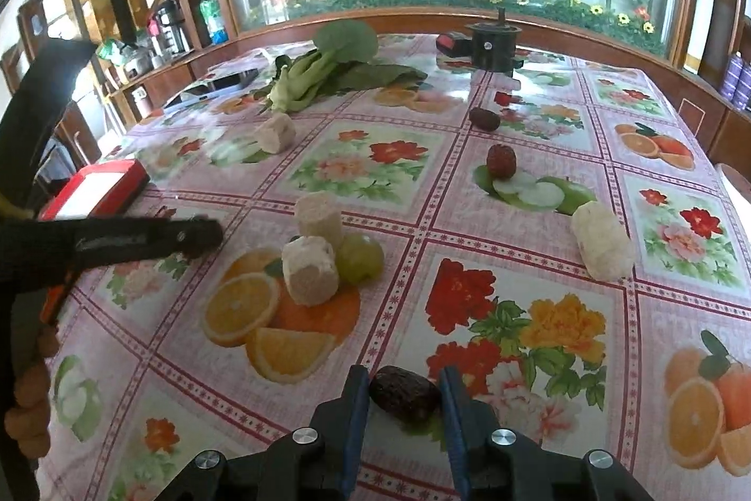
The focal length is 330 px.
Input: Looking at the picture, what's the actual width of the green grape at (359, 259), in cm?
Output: Around 2.2 centimetres.
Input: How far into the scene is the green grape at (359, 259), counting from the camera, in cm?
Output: Around 14.8 centimetres.
